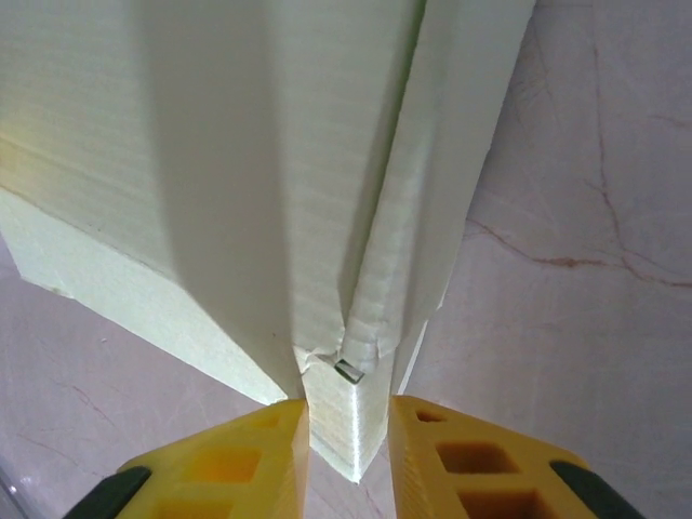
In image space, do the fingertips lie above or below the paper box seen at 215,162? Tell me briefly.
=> In the frame, the fingertips are below the paper box seen at 215,162.
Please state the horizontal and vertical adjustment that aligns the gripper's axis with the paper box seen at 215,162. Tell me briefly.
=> You'd go 2.7 cm to the left and 5.3 cm up.
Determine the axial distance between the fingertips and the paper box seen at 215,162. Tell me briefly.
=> Around 1.7 cm forward.
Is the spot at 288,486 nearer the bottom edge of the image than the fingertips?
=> Yes.
